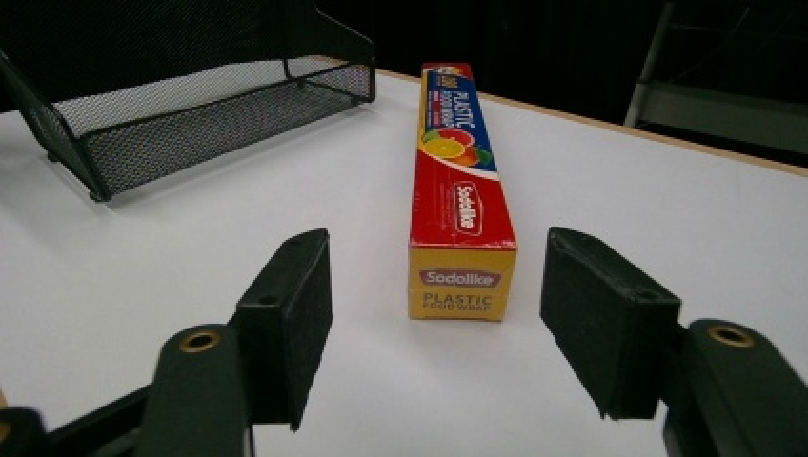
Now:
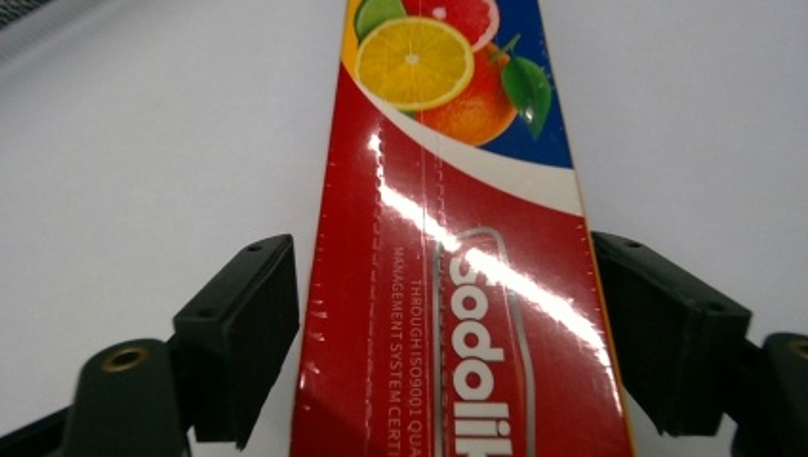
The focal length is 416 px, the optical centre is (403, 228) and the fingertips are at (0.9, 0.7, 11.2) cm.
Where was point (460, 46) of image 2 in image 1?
[460, 145]
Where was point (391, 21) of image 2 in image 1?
[435, 139]
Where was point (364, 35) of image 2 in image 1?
[425, 141]
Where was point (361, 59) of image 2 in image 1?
[425, 147]
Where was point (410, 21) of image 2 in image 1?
[442, 139]
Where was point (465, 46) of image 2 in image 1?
[462, 146]
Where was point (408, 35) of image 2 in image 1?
[442, 142]
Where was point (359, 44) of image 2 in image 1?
[424, 144]
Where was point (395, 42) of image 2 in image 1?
[437, 143]
